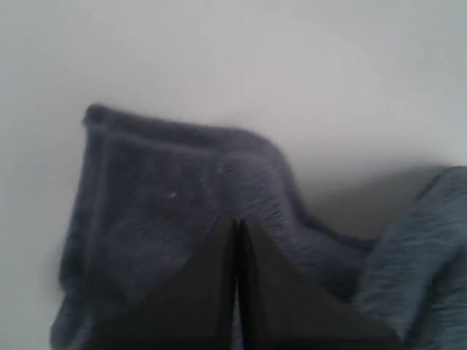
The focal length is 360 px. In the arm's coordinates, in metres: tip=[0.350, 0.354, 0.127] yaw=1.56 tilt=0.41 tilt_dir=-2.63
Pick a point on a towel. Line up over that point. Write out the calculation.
Towel: pixel (157, 180)
Going straight down, the gripper lands at: (271, 207)
Error right in the picture ≈ -0.084 m
Error up in the picture ≈ 0.017 m
Picture right, in the arm's axes = (cos(yaw), sin(yaw)) = (cos(1.56), sin(1.56)) = (0.011, 1.000)
Picture up, in the arm's axes = (-sin(yaw), cos(yaw)) = (-1.000, 0.011)
Move = error right × picture right + error up × picture up = -0.084 × (0.011, 1.000) + 0.017 × (-1.000, 0.011) = (-0.018, -0.084) m
Target = tip + move = (0.350, 0.354) + (-0.018, -0.084) = (0.332, 0.270) m
Distance to move = √((-0.018)² + (-0.084)²) = 0.086 m
Lined up before moving (within 0.02 m)? 0.086 ≥ 0.02, so no
